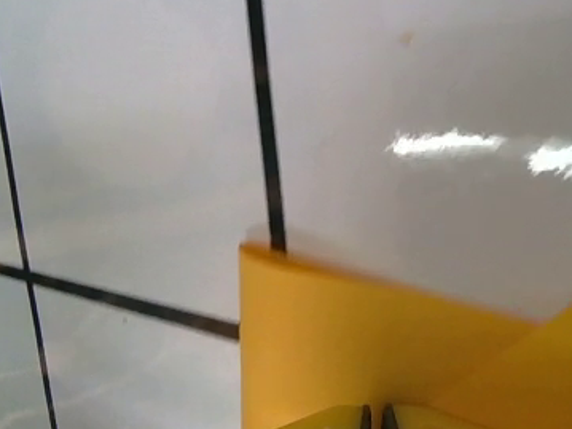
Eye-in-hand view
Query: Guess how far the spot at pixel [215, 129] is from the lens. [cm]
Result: Somewhere near 11.0 cm.
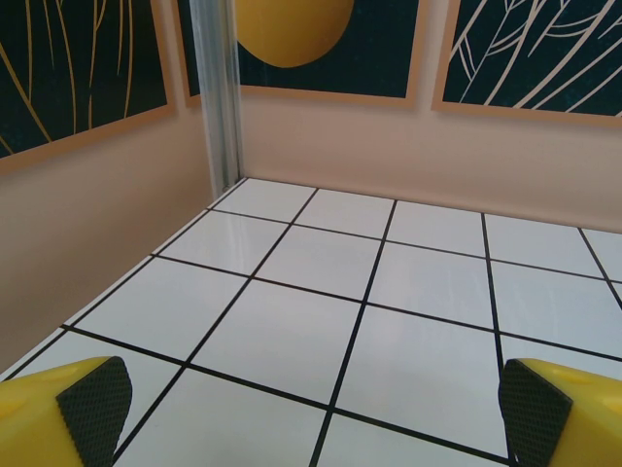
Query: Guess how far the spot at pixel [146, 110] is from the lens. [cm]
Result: Somewhere near 39.7 cm.
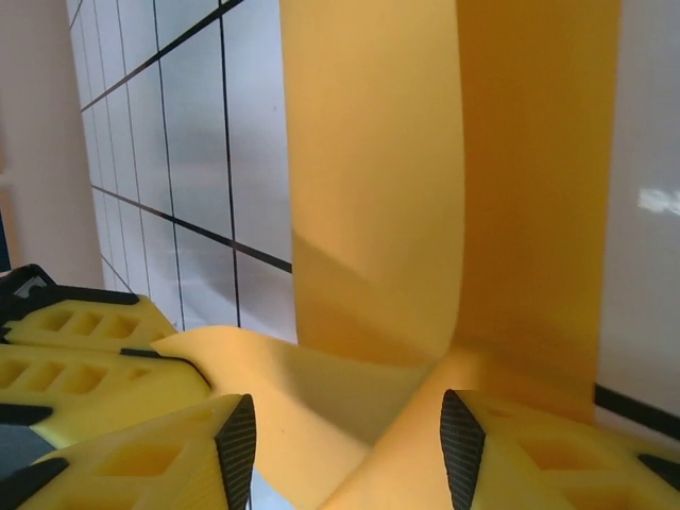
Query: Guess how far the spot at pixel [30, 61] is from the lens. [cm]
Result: Somewhere near 55.7 cm.
